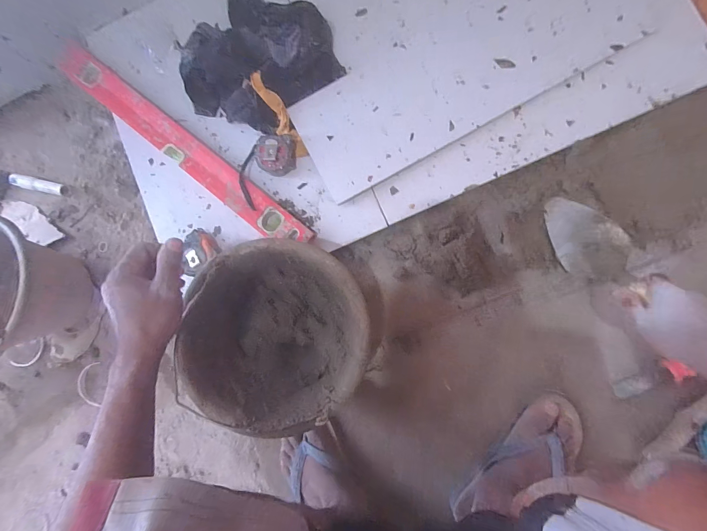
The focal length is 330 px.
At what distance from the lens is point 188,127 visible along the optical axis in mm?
607

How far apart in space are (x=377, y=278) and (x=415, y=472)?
0.320m

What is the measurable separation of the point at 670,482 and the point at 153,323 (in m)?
0.411

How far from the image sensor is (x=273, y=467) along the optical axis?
583 mm

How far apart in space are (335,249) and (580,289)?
1.351 ft

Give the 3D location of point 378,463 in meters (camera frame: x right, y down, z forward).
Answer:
(0.041, 0.323, 0.547)

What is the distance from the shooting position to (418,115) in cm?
56.5

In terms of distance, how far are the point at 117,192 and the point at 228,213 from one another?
0.293 m

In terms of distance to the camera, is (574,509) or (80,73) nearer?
(574,509)

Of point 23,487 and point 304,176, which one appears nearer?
point 304,176

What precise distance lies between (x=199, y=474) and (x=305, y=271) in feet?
1.490

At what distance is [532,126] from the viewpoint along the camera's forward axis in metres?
0.559

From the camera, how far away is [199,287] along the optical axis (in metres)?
0.437

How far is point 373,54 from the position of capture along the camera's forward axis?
590 mm

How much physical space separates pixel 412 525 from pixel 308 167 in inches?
23.72

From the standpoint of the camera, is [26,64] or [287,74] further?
[26,64]

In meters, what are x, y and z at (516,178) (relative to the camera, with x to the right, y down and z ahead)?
(0.279, -0.148, 0.573)

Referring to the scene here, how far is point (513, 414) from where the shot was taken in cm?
54.7

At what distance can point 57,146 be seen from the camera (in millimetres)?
722

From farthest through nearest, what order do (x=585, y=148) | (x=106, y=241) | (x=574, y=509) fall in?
(x=106, y=241)
(x=585, y=148)
(x=574, y=509)

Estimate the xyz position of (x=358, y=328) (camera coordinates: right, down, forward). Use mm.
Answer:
(6, 82, 440)

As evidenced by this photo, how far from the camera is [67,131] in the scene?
0.720 meters

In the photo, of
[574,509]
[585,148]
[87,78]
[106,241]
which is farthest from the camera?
[106,241]
